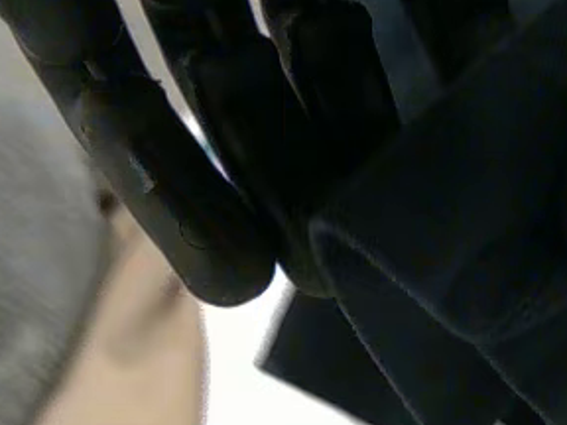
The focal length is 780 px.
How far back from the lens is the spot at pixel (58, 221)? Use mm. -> About 355 mm.
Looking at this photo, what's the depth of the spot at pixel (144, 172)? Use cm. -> Roughly 12.1 cm from the viewpoint.
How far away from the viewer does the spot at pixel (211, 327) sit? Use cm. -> 34.4 cm or so.
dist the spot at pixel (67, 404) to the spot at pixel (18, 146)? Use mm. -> 122 mm
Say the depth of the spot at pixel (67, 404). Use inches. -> About 12.6 in from the camera.
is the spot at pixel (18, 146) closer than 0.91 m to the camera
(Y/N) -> Y
